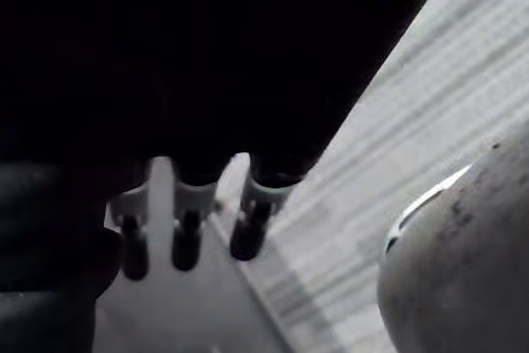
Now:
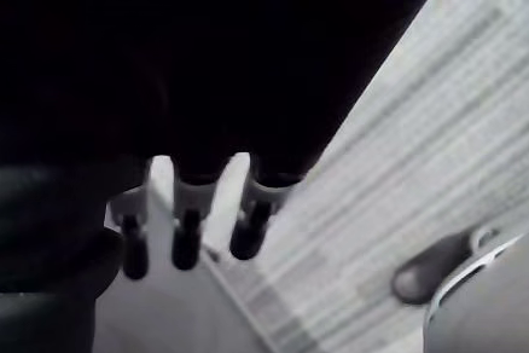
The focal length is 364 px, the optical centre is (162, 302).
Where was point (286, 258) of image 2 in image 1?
[289, 210]
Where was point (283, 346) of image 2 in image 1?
[275, 300]
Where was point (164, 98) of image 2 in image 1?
on the gripper
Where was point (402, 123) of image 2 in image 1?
[423, 70]
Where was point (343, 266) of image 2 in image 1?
[345, 221]
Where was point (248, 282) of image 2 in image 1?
hidden
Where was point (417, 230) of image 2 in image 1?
[424, 186]
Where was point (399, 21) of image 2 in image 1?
on the gripper
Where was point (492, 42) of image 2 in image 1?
out of view
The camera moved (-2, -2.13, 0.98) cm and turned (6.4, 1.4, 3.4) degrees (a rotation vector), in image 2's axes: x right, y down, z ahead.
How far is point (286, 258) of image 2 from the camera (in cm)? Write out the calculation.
Match in image 1: (289, 210)
Lens distortion: small
Corrected for the turn = (289, 210) rotated by (-6.4, -1.4, -3.4) degrees = (272, 246)
Shift in x = 272 - 286 = -14 px
Pixels from centre = 272 - 162 = 110 px
Depth = (focal length * move right - pixels from centre * move ahead) / shift = (364 * (-2) - 110 * 0.98) / (-14) = (-728 - 107.8) / (-14) = -835.8 / (-14) = 59.7 cm
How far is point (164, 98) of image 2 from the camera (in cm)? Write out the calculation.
Match in image 1: it moves with the camera, so can't triangulate
Depth by eye ~ 5.8 cm
